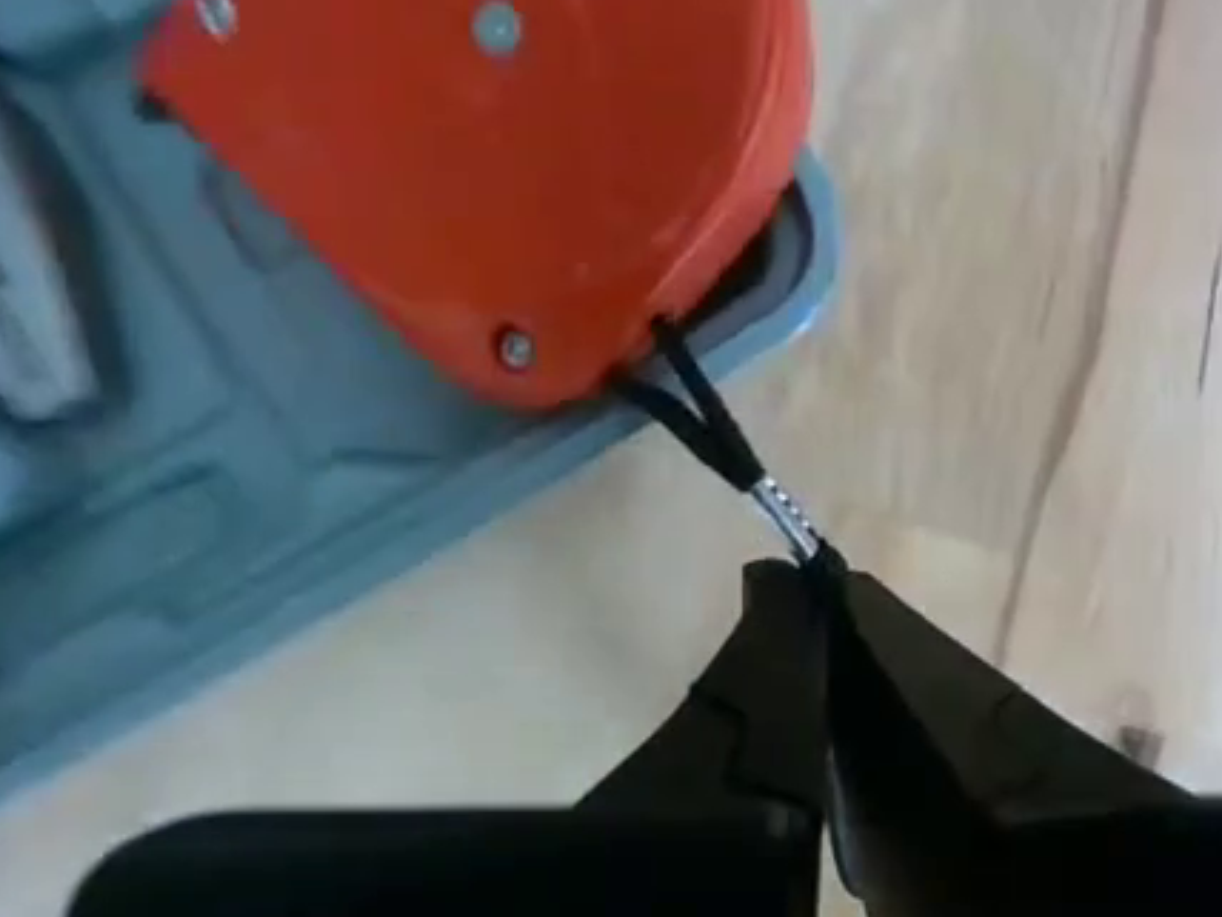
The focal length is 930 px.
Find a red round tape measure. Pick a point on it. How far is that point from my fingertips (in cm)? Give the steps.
Where the fingertips would meet: at (833, 617), depth ≈ 10.9 cm
Red round tape measure: at (509, 115), depth ≈ 8.1 cm
Ahead = object depth - fingertip depth = 8.1 - 10.9 = -2.8 cm
Right of the fingertips ≈ -3.1 cm
Down from the fingertips ≈ -4.8 cm
Total distance = √(ahead² + right² + down²) = √((-2.8)² + (-3.1)² + (-4.8)²) = 6.4 cm
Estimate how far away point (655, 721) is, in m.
0.126
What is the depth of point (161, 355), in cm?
11.0
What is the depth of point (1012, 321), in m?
0.137
